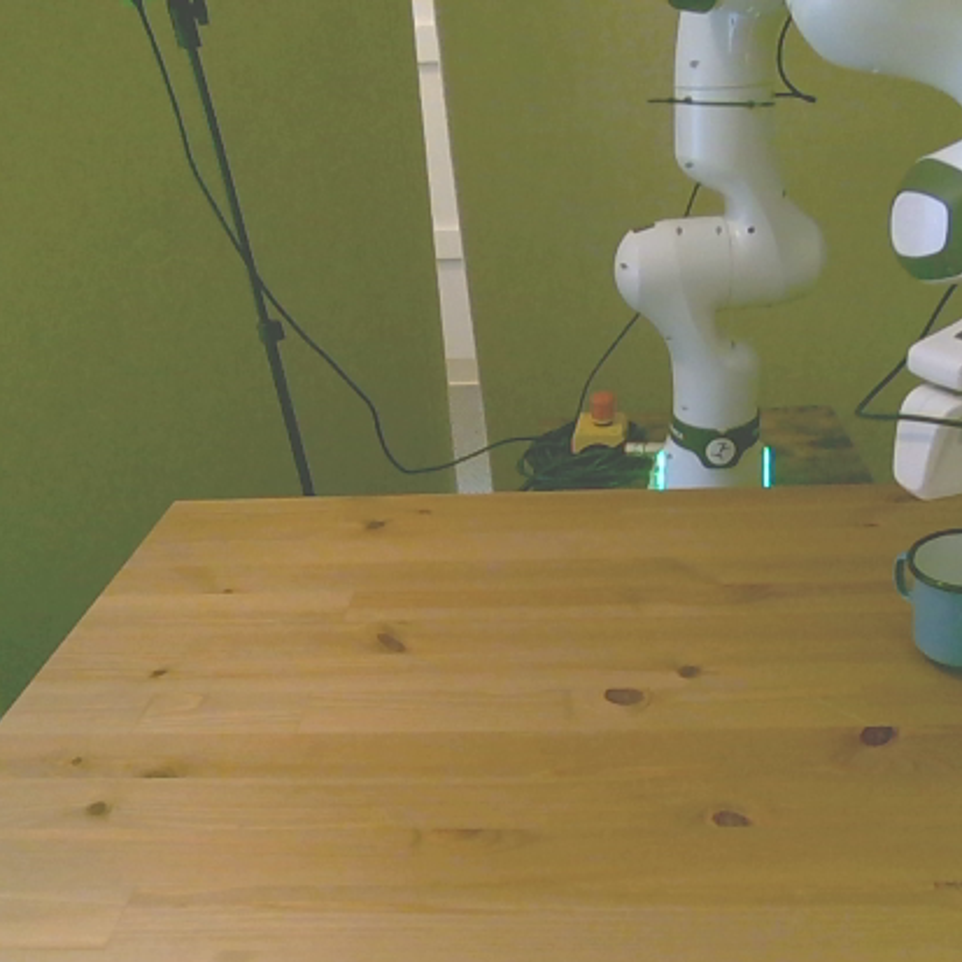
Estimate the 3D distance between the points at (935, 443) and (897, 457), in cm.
3.5
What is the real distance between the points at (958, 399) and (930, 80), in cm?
32.7
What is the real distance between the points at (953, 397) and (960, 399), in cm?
0.5
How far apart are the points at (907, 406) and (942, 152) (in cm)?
18.4
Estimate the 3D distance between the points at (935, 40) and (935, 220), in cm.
20.0
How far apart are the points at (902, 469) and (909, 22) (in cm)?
36.2
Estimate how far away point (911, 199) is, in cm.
65.6
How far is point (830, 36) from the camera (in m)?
0.739
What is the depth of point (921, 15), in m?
0.711
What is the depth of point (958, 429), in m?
0.633
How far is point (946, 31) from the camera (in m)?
0.717
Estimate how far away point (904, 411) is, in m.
0.645
